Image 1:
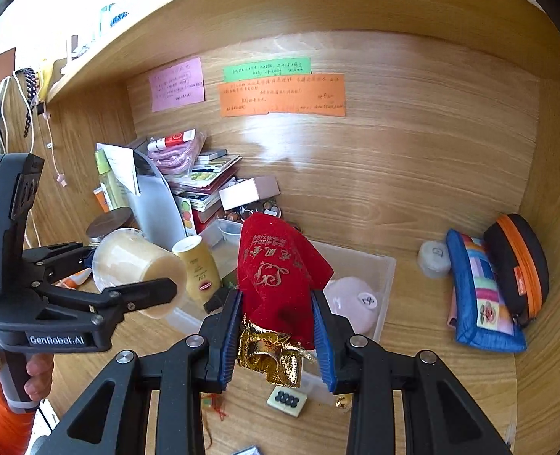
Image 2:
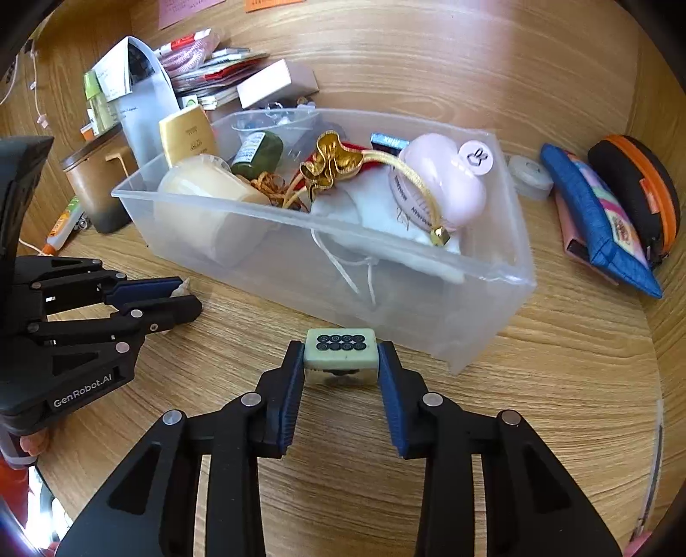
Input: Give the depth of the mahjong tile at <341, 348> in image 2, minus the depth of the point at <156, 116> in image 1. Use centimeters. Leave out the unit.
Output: -29
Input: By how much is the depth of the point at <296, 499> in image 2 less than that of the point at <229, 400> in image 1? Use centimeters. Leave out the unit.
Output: 10
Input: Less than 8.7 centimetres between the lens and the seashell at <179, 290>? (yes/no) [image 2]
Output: no
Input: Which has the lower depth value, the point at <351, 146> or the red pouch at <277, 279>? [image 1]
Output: red pouch at <277, 279>
